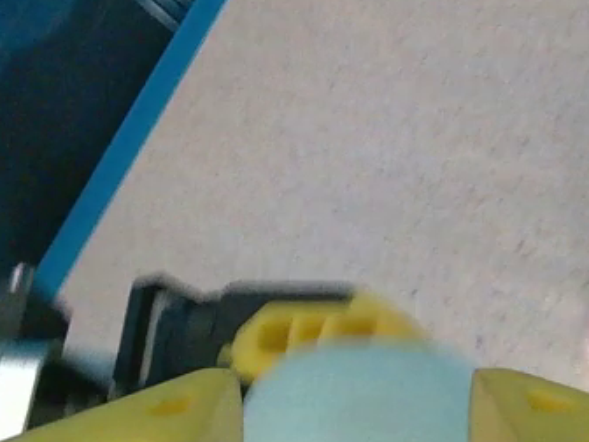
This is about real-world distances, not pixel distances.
The distance separating pixel x=484, y=267 and pixel x=72, y=121 is roughly 522 mm.
A string stretched from pixel x=407, y=309 to pixel x=391, y=18 would measure 292 mm.
Pixel x=72, y=121 is at a depth of 802 mm.
In camera coordinates, pixel x=484, y=267 has a depth of 489 mm.
The distance from pixel x=542, y=83 to pixel x=258, y=30 is 348 mm.
In camera coordinates, pixel x=407, y=309 has a depth of 512 mm.
From the camera, pixel x=391, y=18 is more distant than pixel x=542, y=83 by 123 mm.
From the viewpoint of this photo, pixel x=258, y=30 is 755 mm away.
